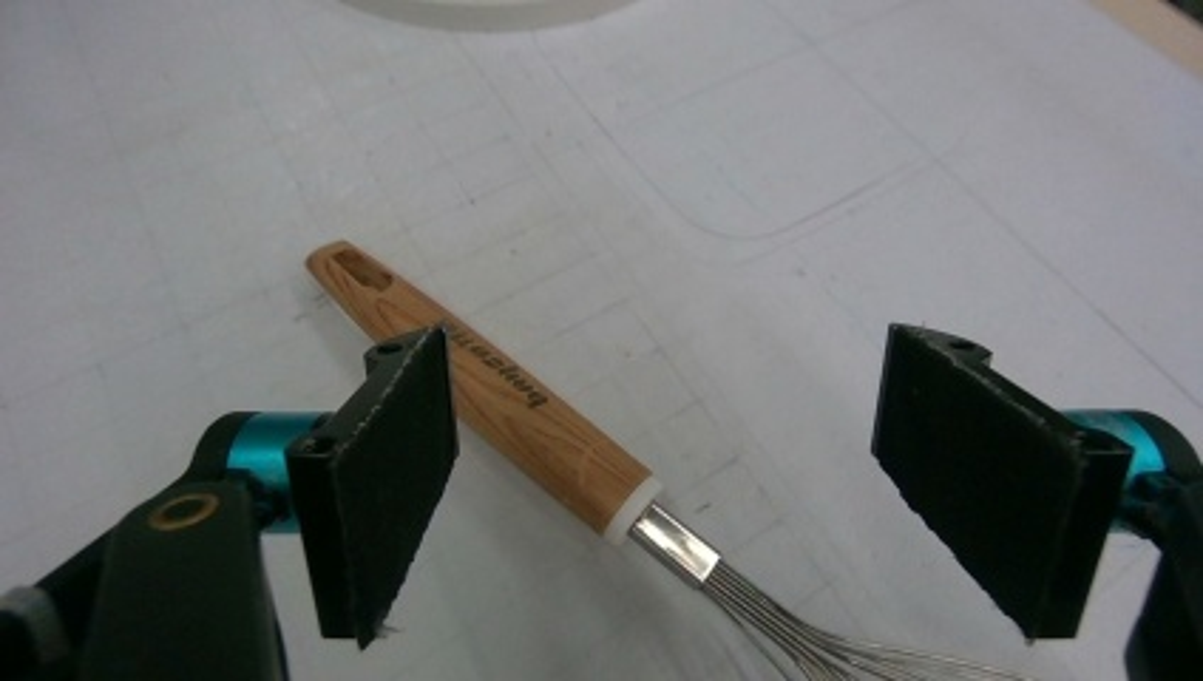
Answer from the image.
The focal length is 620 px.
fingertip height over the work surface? I'd estimate 62 mm.
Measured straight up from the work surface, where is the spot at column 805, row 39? It's 0 mm up.
